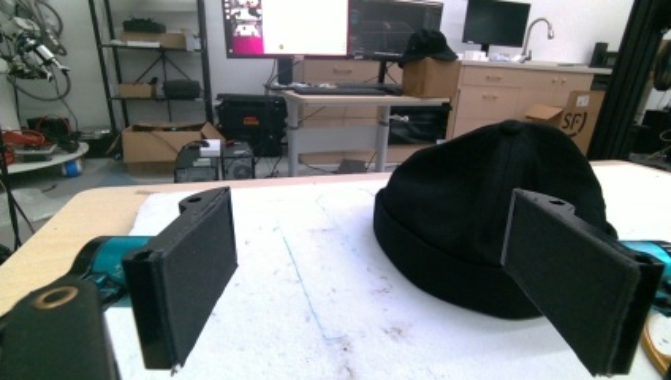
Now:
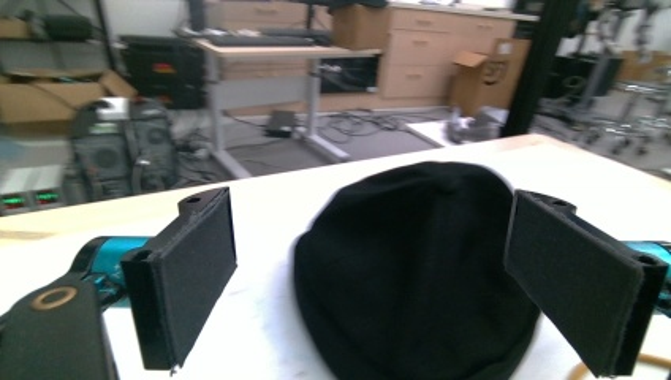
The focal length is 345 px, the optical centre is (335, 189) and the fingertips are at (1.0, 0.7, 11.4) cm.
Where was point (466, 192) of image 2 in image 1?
[527, 134]
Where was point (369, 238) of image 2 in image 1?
[442, 177]
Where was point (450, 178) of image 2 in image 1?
[513, 125]
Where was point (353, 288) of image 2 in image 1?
[429, 207]
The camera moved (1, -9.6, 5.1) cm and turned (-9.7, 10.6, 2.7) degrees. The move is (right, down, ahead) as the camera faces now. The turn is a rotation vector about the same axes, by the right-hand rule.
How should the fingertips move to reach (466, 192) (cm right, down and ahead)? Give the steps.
In image 1: (527, 134)
Lens distortion: small
With the camera's turn undone = (527, 134) rotated by (9.7, -10.6, -2.7) degrees = (452, 71)
Shift in y = 71 − 192 = -121 px
Pixels from centre = 71 − 189 = -118 px
Depth = (focal length × move down − pixels from centre × move ahead) / shift = (345 × (-9.6) − (-118) × 5.1) / (-121) = (-3312 − (-601.8)) / (-121) = -2710.2 / (-121) = 22.4 cm
Right of the camera = (x − centre x) × depth / focal length = (466 − 335) × 22.4 / 345 = 8.5 cm
Down from the camera = (y − centre y) × depth / focal length = (192 − 189) × 22.4 / 345 = 0.2 cm
Offset = (right, down, depth) − fingertips = (8.5, 0.2, 22.4) − (1.0, 0.7, 11.4) = (7.5, -0.5, 11.0) cm
Between the fingers? no
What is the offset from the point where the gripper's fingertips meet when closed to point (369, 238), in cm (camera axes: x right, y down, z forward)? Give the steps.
In image 1: (442, 177)
Lens distortion: small
With the camera's turn undone = (442, 177) rotated by (9.7, -10.6, -2.7) degrees = (374, 116)
Shift in y = 116 − 238 = -122 px
Pixels from centre = 116 − 189 = -73 px
Depth = (focal length × move down − pixels from centre × move ahead) / shift = (345 × (-9.6) − (-73) × 5.1) / (-122) = (-3312 − (-372.3)) / (-122) = -2939.7 / (-122) = 24.1 cm
Right of the camera = (x − centre x) × depth / focal length = (369 − 335) × 24.1 / 345 = 2.4 cm
Down from the camera = (y − centre y) × depth / focal length = (238 − 189) × 24.1 / 345 = 3.4 cm
Offset = (right, down, depth) − fingertips = (2.4, 3.4, 24.1) − (1.0, 0.7, 11.4) = (1.4, 2.7, 12.7) cm
Between the fingers? no
